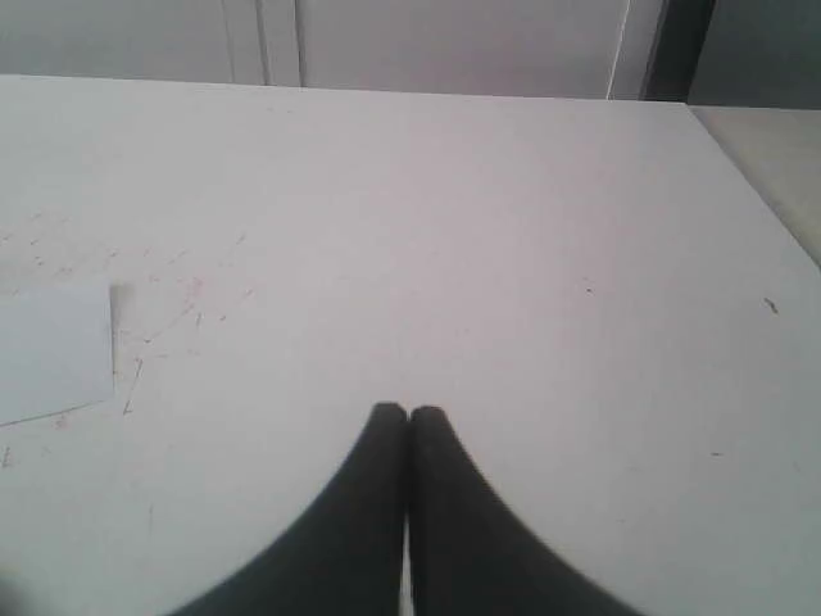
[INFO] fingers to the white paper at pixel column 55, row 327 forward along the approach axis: 24.2 centimeters
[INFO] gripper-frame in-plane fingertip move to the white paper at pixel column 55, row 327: left by 20.5 centimeters / down by 8.2 centimeters
